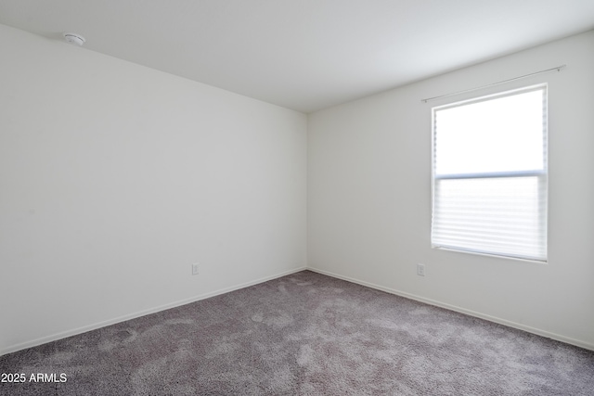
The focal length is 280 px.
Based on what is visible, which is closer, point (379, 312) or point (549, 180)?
point (549, 180)

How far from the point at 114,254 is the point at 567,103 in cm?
419

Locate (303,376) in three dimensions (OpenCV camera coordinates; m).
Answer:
(0.05, 1.20, 1.88)

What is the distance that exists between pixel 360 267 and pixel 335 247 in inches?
19.4

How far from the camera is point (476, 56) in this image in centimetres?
260

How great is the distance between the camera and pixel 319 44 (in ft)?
8.00

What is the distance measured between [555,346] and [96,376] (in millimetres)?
3446

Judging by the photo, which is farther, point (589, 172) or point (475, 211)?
point (475, 211)

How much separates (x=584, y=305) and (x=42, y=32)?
4.87m

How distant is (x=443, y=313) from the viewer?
9.41 ft

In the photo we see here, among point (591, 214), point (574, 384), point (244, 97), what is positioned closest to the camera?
point (574, 384)

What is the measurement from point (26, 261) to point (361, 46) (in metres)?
3.29

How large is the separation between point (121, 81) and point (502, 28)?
3.32 meters

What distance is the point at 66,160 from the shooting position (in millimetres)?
2416

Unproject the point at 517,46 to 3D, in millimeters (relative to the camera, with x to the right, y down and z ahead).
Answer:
(1916, -1315, 2438)

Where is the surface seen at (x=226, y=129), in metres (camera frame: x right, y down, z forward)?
(-0.88, -0.87, 3.53)

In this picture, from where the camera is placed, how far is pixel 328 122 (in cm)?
422

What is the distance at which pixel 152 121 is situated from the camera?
114 inches

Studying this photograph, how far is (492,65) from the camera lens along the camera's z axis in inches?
105

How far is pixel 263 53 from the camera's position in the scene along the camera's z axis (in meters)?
2.59

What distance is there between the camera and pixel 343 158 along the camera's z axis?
4.00m

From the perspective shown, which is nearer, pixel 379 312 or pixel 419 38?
pixel 419 38

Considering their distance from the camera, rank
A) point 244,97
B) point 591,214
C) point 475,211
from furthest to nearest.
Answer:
point 244,97 → point 475,211 → point 591,214
